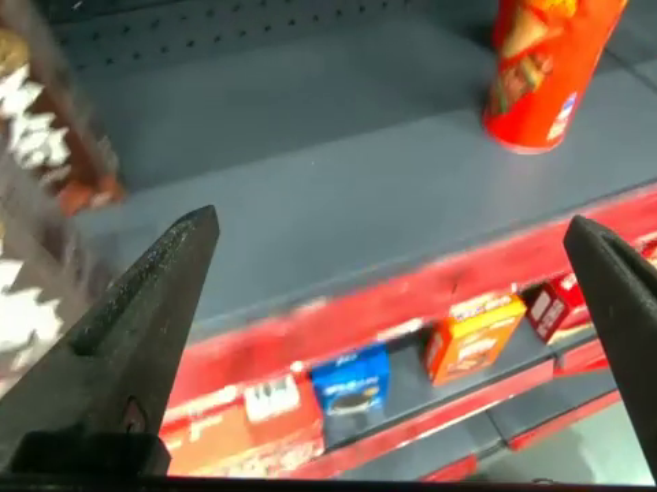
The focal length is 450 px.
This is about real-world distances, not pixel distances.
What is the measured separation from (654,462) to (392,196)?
0.255 m

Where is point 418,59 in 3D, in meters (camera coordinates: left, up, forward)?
(-0.089, 0.184, 0.434)

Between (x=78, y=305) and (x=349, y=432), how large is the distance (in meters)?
0.513

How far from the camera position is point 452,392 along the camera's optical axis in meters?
0.664

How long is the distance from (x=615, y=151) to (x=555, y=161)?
0.056 metres

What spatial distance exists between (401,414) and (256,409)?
0.243 meters

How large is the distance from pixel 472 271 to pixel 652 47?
357mm

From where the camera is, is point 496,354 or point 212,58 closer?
point 212,58

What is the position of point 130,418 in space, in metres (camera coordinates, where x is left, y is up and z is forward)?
(0.035, -0.031, 0.081)

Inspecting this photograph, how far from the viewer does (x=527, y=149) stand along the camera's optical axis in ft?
1.139

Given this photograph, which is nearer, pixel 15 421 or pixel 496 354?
pixel 15 421

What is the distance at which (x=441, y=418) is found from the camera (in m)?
0.665

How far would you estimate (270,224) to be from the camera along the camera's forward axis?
12.31 inches

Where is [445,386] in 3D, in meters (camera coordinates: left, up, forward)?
(-0.180, -0.214, 0.670)

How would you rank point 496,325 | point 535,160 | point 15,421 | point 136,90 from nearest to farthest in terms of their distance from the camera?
point 15,421, point 535,160, point 136,90, point 496,325

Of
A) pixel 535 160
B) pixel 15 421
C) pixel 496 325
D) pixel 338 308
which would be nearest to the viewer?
pixel 15 421

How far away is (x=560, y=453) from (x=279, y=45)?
111.8 cm

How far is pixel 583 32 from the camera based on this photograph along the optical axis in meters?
0.274

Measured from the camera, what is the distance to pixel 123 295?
0.092 meters

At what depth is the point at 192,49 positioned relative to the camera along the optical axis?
0.441 metres

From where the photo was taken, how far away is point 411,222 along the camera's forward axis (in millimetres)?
307

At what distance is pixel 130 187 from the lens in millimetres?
344

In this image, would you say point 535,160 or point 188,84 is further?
point 188,84
